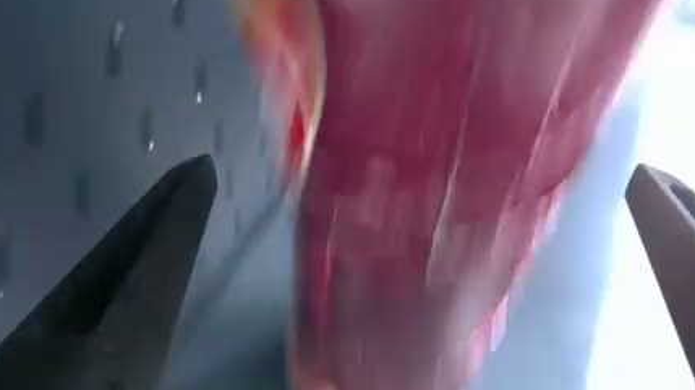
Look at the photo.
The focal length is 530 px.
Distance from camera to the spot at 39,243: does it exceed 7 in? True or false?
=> false
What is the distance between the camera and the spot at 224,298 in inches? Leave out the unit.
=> 8
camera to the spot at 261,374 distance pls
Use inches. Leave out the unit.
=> 7
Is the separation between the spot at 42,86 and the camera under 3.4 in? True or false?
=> false
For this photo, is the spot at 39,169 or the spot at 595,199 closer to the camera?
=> spot at 39,169
